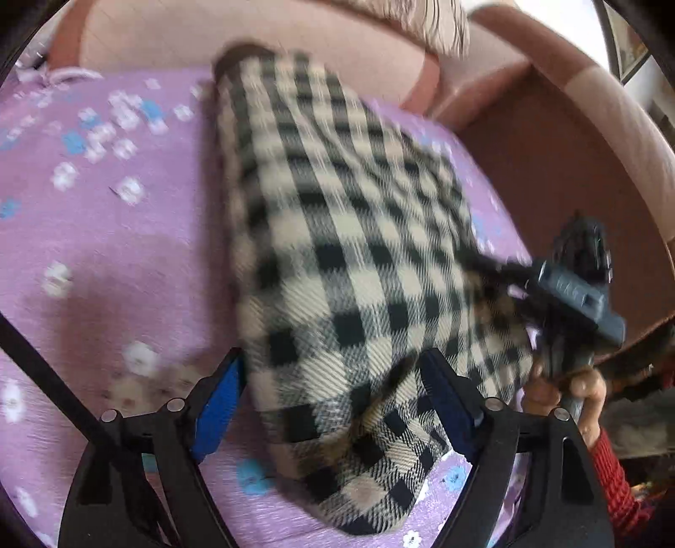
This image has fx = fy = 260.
Does the checked garment seen at (337, 269) fall at a range of less than 2 inches from the camera?
1) Yes 2) No
2)
Estimate how far from the lens point (253, 192) is.
1) 4.5 inches 2) 2.3 inches
1)
distance camera point (171, 321)
1) 4.6 inches 2) 6.9 inches 3) 15.6 inches 4) 10.4 inches
1)
Point (245, 114) or point (360, 284), which one's closer?
1) point (245, 114) 2) point (360, 284)
2)
Not the pixel distance, the real one: how far is the checked garment seen at (337, 269) from point (245, 114)?
1) 4.8 inches 2) 15.3 inches 3) 2.7 inches 4) 8.6 inches
1)
At what distance from the camera does point (287, 247) appear?
1) 3.9 inches 2) 6.4 inches
1)
Say the depth of point (238, 431).
1) 4.3 inches 2) 36.6 inches 3) 8.7 inches 4) 17.9 inches
1)
